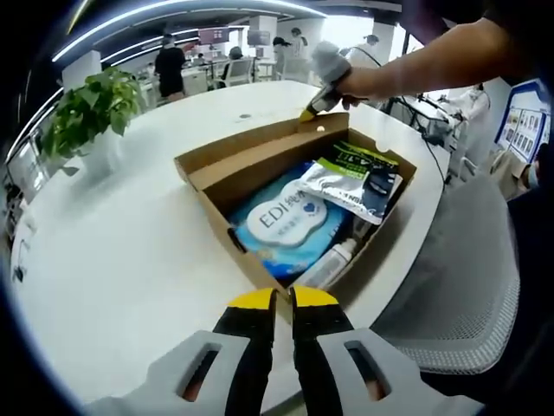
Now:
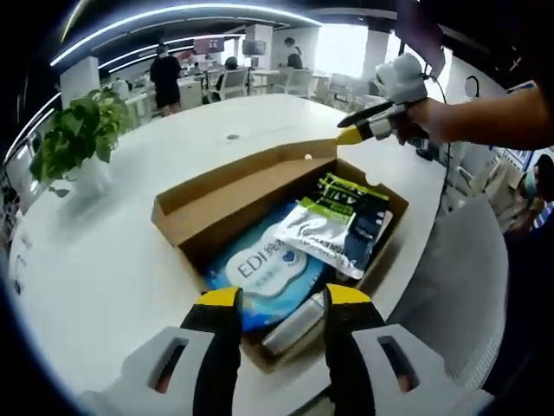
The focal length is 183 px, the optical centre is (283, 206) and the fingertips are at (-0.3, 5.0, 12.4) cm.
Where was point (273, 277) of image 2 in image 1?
[294, 227]
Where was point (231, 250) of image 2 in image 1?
[252, 203]
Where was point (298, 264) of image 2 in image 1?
[318, 215]
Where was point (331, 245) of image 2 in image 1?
[349, 196]
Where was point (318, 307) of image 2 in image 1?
[341, 258]
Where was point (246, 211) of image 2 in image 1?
[267, 167]
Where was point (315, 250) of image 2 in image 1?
[335, 199]
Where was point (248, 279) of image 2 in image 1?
[269, 229]
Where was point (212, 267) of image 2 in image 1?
[233, 217]
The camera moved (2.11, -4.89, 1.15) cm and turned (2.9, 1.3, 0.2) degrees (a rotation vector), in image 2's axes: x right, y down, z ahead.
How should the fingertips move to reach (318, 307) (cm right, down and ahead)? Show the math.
Same point in image 1: (341, 258)
Lens distortion: too large to triangulate
Depth by eye ≈ 18.9 cm
Right of the camera ≈ 4.1 cm
Down from the camera ≈ 11.8 cm
From the fingertips = (right, down, depth) - fingertips = (4.1, 11.8, 18.9) - (-0.3, 5.0, 12.4) = (4.4, 6.8, 6.5) cm
Between the fingers? no
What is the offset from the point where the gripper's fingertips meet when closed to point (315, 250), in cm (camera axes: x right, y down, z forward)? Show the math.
Same point in image 1: (335, 199)
Lens distortion: small
With the camera's turn undone = (335, 199) rotated by (-2.9, -1.3, -0.2) degrees = (330, 208)
Disparity in y = 208 - 250 = -42 px
Pixels from centre = 208 - 206 = 2 px
Depth = (focal length × move down - pixels from centre × move ahead) / disparity = (183 × (-4.89) - 2 × 1.15) / (-42) = (-894.87 - 2.3) / (-42) = -897.17 / (-42) = 21.4 cm
Right of the camera ≈ 3.8 cm
Down from the camera ≈ 5.3 cm
From the fingertips = (right, down, depth) - fingertips = (3.8, 5.3, 21.4) - (-0.3, 5.0, 12.4) = (4.1, 0.3, 9.0) cm
Between the fingers? no
